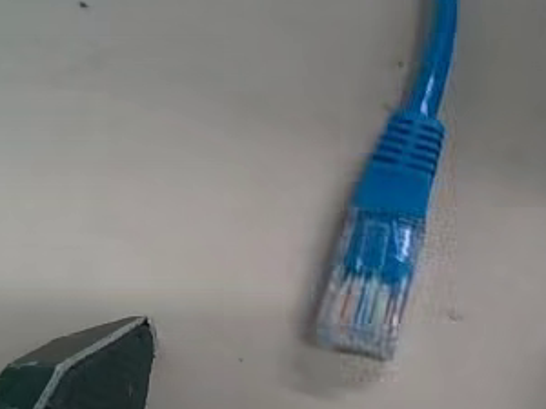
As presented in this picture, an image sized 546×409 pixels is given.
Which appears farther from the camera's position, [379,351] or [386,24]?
[386,24]

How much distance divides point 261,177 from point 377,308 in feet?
0.106

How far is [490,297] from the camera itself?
0.107 m

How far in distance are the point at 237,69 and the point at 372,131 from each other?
28mm

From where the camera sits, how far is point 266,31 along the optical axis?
0.139 m

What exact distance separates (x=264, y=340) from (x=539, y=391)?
41 millimetres

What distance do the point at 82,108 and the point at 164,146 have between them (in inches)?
0.70

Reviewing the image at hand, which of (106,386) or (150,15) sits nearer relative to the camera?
(106,386)

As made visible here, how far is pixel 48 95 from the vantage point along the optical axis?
135 millimetres

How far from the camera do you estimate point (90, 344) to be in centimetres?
8.5

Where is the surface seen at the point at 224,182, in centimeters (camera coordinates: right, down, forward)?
(-0.8, -0.3, 12.1)

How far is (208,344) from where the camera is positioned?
4.19 inches

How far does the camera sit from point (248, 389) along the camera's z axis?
102mm

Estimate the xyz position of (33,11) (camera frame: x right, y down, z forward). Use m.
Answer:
(-0.045, -0.037, 0.148)

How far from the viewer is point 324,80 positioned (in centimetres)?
13.1

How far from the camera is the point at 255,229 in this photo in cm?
11.6

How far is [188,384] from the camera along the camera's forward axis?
0.338 ft

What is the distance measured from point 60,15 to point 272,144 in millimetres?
53

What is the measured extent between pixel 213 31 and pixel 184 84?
0.013 m

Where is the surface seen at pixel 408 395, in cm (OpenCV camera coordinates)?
(1.9, 2.7, 10.0)
